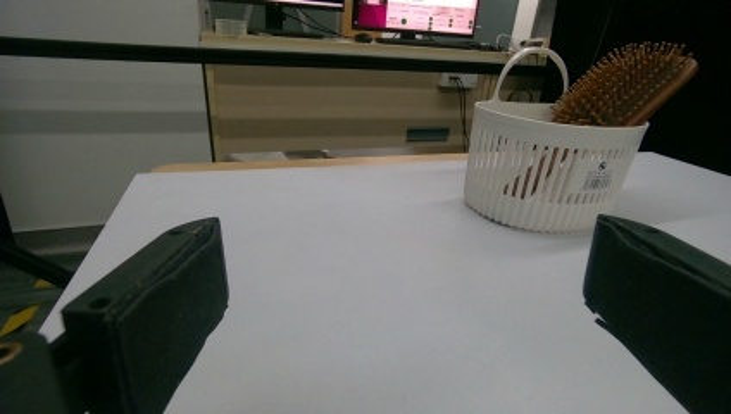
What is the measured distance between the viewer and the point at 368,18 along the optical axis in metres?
1.701

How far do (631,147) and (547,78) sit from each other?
1.339m

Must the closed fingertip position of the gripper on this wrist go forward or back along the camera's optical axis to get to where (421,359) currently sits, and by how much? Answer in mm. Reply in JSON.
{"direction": "forward", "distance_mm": 88}

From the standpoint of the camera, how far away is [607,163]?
315 mm

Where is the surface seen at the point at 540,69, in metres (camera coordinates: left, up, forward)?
(-0.685, 0.540, 1.463)

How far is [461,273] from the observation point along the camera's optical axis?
279 mm

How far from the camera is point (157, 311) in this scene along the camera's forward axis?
6.3 centimetres

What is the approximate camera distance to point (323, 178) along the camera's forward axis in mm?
440

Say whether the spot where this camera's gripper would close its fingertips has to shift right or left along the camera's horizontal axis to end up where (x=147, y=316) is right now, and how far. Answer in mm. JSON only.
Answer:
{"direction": "left", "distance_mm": 45}

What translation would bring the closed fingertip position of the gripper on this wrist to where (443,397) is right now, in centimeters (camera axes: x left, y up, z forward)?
(-2.8, -8.5, 6.7)

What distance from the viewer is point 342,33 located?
177.3 centimetres

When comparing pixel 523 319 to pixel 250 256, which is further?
pixel 250 256

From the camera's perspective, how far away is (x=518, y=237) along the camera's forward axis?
33.8 cm

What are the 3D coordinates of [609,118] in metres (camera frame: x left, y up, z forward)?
(-0.231, 0.085, 0.352)

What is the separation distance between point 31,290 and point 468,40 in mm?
2027

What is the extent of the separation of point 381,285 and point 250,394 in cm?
11.2

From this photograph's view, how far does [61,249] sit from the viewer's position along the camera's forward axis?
4.353 ft

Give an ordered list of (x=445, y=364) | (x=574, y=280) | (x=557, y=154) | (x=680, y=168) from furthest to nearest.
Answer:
(x=680, y=168)
(x=557, y=154)
(x=574, y=280)
(x=445, y=364)

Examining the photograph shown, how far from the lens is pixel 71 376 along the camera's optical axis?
0.052 metres

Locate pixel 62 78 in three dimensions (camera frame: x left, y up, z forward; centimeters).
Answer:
(92.9, 39.5, 113.7)

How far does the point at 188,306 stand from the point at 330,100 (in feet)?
4.830

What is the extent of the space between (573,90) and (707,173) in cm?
35.4

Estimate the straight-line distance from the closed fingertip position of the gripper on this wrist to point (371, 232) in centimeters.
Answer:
21.7

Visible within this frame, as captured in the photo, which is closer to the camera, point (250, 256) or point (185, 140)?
point (250, 256)

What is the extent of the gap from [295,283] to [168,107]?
125.8cm

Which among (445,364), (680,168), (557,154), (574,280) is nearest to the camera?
(445,364)

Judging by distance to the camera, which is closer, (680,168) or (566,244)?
(566,244)
